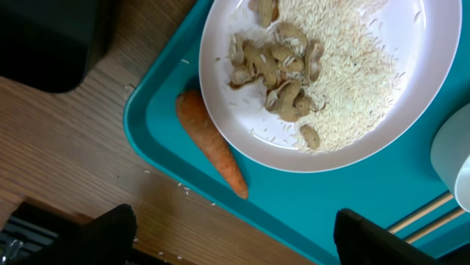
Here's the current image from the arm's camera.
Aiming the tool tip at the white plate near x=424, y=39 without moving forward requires 0.144 m to the right and 0.057 m up.
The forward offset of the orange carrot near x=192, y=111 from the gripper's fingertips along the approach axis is 0.099 m.
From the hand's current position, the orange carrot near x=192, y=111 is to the left.
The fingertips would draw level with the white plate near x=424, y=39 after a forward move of 0.122 m.
